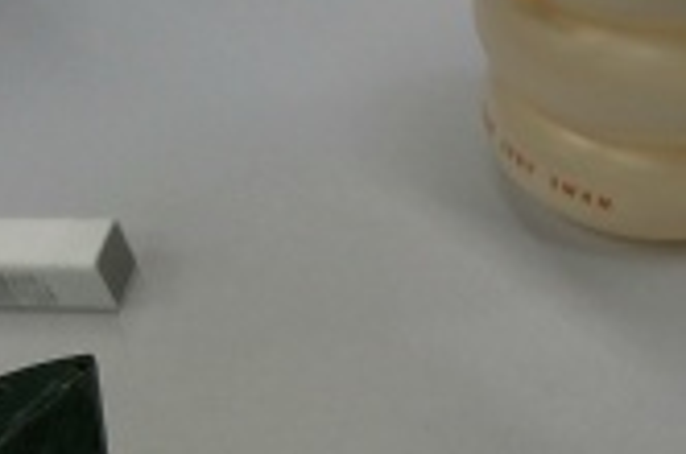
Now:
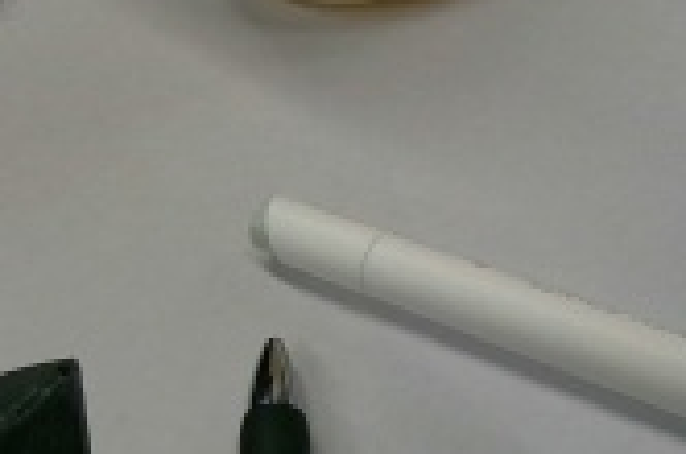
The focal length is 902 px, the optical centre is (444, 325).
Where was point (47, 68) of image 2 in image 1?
[166, 421]
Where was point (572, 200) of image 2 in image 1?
out of view
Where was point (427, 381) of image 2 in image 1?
out of view
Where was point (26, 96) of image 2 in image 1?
out of view
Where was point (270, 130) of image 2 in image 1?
out of view
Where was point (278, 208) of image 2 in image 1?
out of view
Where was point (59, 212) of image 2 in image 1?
out of view
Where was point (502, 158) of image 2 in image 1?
out of view
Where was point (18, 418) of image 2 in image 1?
on the gripper
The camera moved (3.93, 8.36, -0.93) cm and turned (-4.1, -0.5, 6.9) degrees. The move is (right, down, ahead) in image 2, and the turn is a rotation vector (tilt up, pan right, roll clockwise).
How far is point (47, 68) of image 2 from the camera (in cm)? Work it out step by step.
Same point in image 1: (166, 421)
Lens distortion: small
Without the rotation = (166, 421) rotated by (4.1, 0.5, -6.9) degrees = (186, 388)
Disparity in y = 388 - 68 = 320 px
Pixels from centre = 388 - 325 = 63 px
Depth = (focal length · move down - pixels from centre · move ahead) / disparity = (902 · 8.36 - 63 · (-0.93)) / 320 = (7540.72 - (-58.59)) / 320 = 7599.31 / 320 = 23.7 cm
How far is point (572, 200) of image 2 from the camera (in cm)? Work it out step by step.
Same point in image 1: out of view, so can't triangulate
Depth ≈ 17.6 cm
